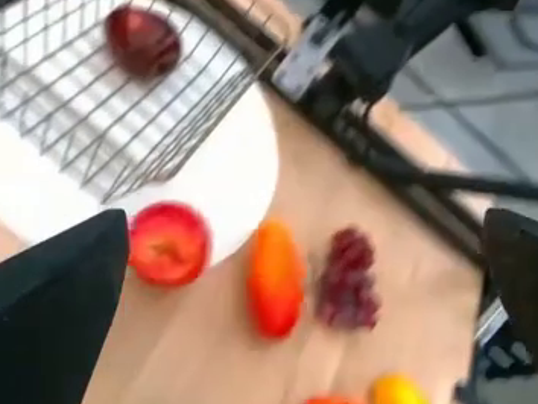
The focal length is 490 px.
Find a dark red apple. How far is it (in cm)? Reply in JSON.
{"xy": [142, 34], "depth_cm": 52.0}
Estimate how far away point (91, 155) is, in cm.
50.7
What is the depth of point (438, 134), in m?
2.417
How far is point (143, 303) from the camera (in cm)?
46.7
